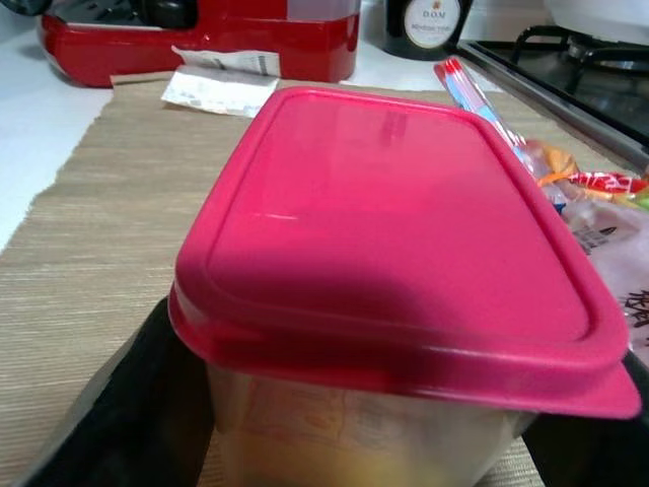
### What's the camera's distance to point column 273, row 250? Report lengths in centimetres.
6.1 centimetres.

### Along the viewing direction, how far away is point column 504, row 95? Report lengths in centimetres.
37.6 centimetres.

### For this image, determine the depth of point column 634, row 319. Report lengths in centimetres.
11.4 centimetres.

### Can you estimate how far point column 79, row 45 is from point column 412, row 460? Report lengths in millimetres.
341 millimetres.

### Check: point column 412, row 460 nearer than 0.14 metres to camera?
Yes.

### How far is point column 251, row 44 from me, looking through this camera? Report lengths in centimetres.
30.4 centimetres.

